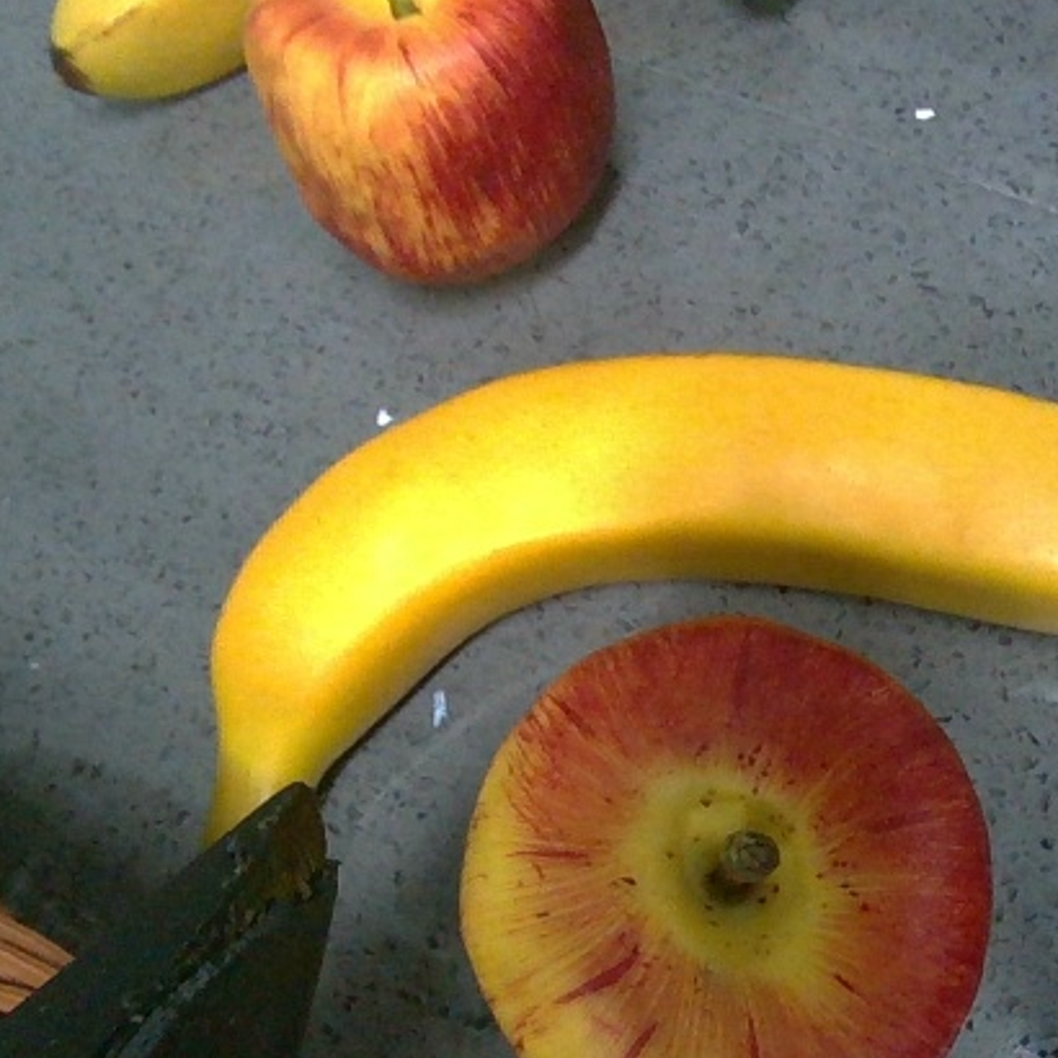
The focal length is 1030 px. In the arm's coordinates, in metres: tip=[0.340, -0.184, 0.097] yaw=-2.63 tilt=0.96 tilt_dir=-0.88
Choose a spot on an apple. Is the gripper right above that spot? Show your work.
Apple: at (728, 958)
Spot straight below the gripper: (756, 831)
Offset right in the image ≈ -0.003 m
Offset up in the image ≈ -0.014 m
Image right, in the arm's axes = (cos(yaw), sin(yaw)) = (cos(-2.63), sin(-2.63)) = (-0.872, -0.490)
Image up, in the arm's axes = (-sin(yaw), cos(yaw)) = (0.490, -0.872)
Move = offset right · image right + offset up · image up = -0.003 · (-0.872, -0.490) + (-0.014) · (0.490, -0.872) = (-0.004, 0.014) m
Target = tip + move = (0.340, -0.184) + (-0.004, 0.014) = (0.336, -0.170) m
Length of the move = √((-0.004)² + 0.014²) = 0.015 m
Lined up (within 0.02 m)? 0.015 < 0.02, so yes
